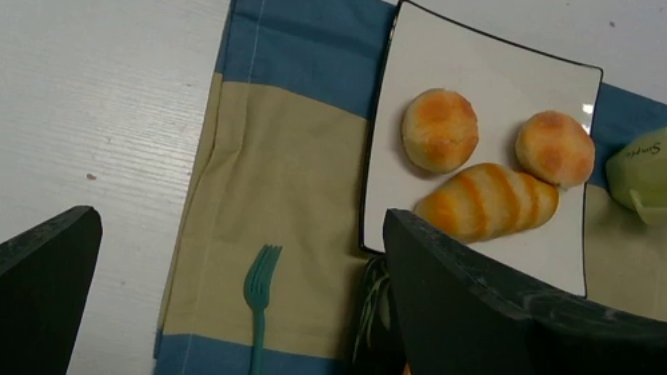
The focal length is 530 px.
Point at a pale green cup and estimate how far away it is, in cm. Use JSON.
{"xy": [655, 170], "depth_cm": 43.9}
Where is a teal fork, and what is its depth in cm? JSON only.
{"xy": [258, 356], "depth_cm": 38.5}
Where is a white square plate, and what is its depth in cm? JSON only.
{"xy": [482, 76], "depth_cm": 46.6}
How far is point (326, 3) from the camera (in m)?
0.44
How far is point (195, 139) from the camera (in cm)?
40.6
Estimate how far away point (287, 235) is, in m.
0.41
